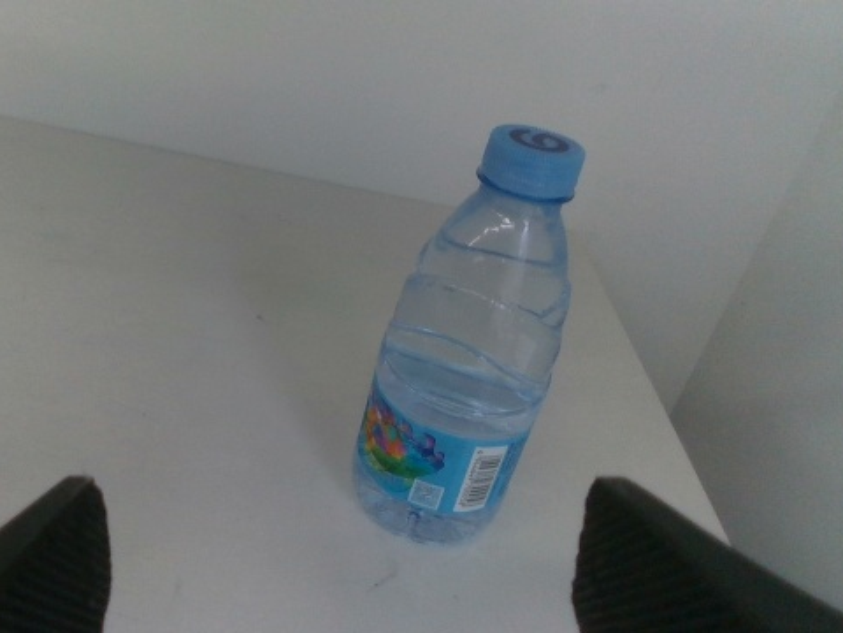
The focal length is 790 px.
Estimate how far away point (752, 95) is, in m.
0.564
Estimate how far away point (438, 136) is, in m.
0.604
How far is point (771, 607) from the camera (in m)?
0.080
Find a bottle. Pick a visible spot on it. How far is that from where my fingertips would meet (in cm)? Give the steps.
Where the fingertips would meet: at (351, 526), depth: about 11.9 cm
Bottle: at (473, 334), depth: about 26.6 cm
Ahead = object depth - fingertip depth = 26.6 - 11.9 = 14.7 cm
Right of the fingertips: about 4.9 cm
Down from the fingertips: about -2.5 cm
Straight-line distance = sqrt(ahead^2 + right^2 + down^2) = sqrt(14.7^2 + 4.9^2 + (-2.5)^2) = 15.7 cm
